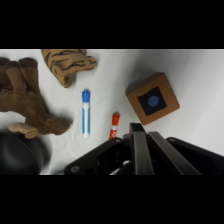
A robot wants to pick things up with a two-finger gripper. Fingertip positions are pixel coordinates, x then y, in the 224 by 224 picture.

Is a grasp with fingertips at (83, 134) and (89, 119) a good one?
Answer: No

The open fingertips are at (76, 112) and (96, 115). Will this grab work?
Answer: Yes

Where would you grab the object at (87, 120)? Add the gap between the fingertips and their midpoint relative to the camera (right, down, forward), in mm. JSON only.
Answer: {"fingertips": [[79, 113], [94, 114]], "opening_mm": 40, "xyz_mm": [-65, 2, 308]}

